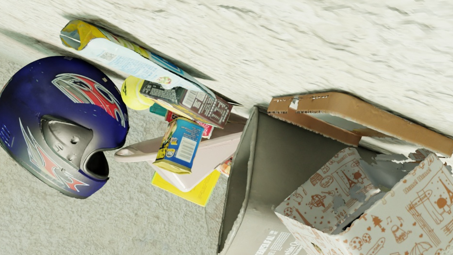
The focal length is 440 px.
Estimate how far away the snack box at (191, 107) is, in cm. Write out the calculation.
Edge pixels: (140, 88), (229, 115)
Actual size ≈ 15.0 cm
Size in pixels = √((229 - 140)² + (115 - 88)²) = 93 px
Distance = focal length · actual size / size in pixels = 440 · 15.0 / 93 = 71.0 cm
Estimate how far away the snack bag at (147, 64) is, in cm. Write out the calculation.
Edge pixels: (62, 29), (215, 97)
Actual size ≈ 21.1 cm
Size in pixels = √((215 - 62)² + (97 - 29)²) = 167 px
Distance = focal length · actual size / size in pixels = 440 · 21.1 / 167 = 55.6 cm
